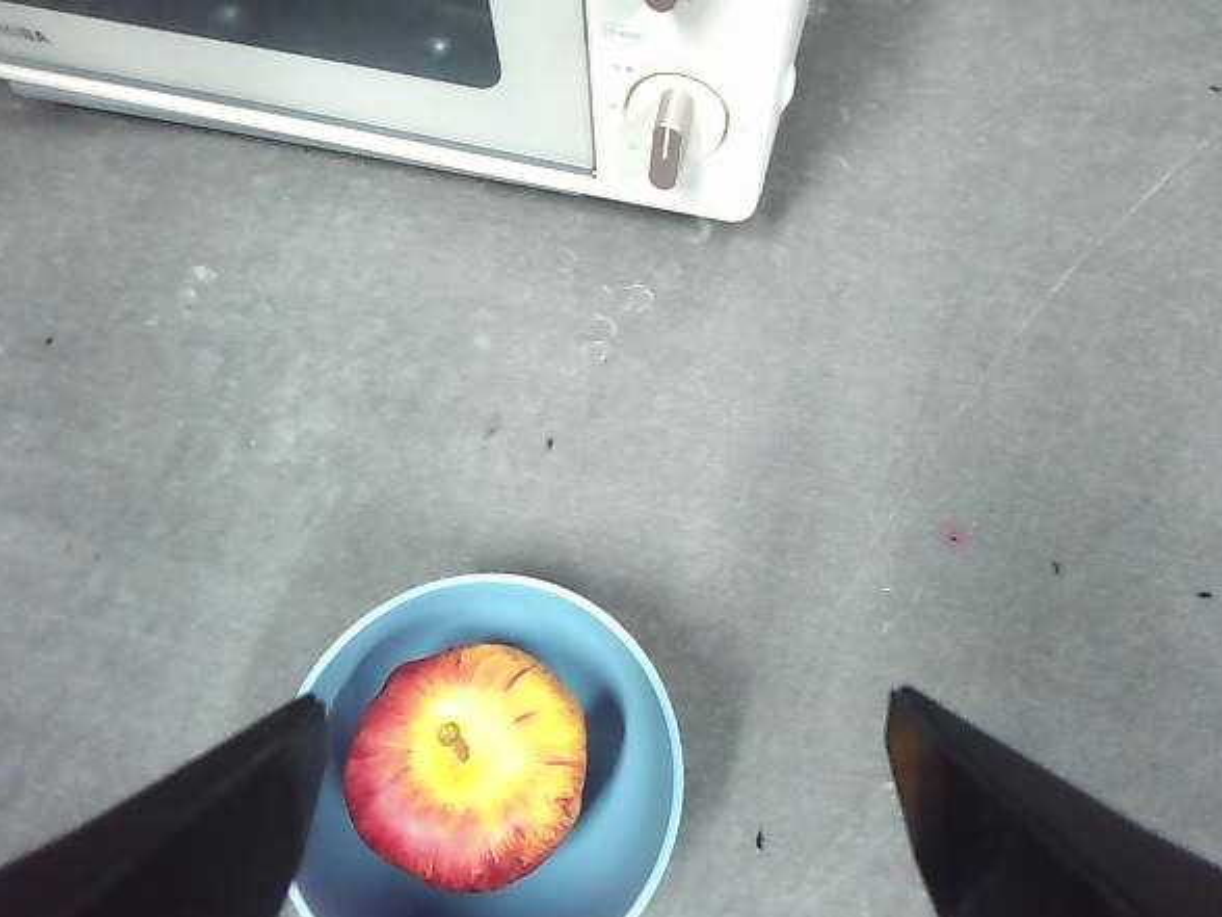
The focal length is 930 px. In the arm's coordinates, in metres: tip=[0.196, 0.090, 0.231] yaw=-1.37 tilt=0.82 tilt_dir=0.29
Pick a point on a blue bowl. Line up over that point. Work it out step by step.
Blue bowl: at (643, 822)
Going straight down, the gripper lands at: (658, 839)
Gap right in the image ≈ -0.005 m
Gap up in the image ≈ 0.006 m
Image right, in the arm's axes = (cos(yaw), sin(yaw)) = (cos(-1.37), sin(-1.37)) = (0.199, -0.980)
Image up, in the arm's axes = (-sin(yaw), cos(yaw)) = (0.980, 0.199)
Move = gap right × image right + gap up × image up = -0.005 × (0.199, -0.980) + 0.006 × (0.980, 0.199) = (0.005, 0.006) m
New position = tip + move = (0.196, 0.090) + (0.005, 0.006) = (0.201, 0.096) m
Distance to move = √(0.005² + 0.006²) = 0.008 m
Lined up before the move (within 0.02 m)? 0.008 < 0.02, so yes
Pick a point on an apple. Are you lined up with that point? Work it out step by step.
Apple: at (468, 764)
Going straight down, the gripper lands at: (658, 839)
Gap right in the image ≈ -0.053 m
Gap up in the image ≈ 0.019 m
Image right, in the arm's axes = (cos(yaw), sin(yaw)) = (cos(-1.37), sin(-1.37)) = (0.199, -0.980)
Image up, in the arm's axes = (-sin(yaw), cos(yaw)) = (0.980, 0.199)
Move = gap right × image right + gap up × image up = -0.053 × (0.199, -0.980) + 0.019 × (0.980, 0.199) = (0.008, 0.056) m
New position = tip + move = (0.196, 0.090) + (0.008, 0.056) = (0.204, 0.146) m
Distance to move = √(0.008² + 0.056²) = 0.057 m
Lined up (within 0.02 m)? 0.057 ≥ 0.02, so no
